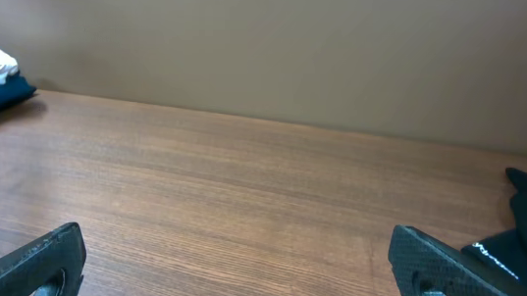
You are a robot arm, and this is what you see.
**Question:** to point at the black garment at (520, 252) how must the gripper move in left right and up down
Answer in meters. Return JSON. Positive means right and up.
**Answer:** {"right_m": 0.297, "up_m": -0.196}

**Question:** Would the black garment at (520, 252) remain out ahead of the end effector after it moves 0.4 m forward? Return JSON.
**Answer:** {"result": false}

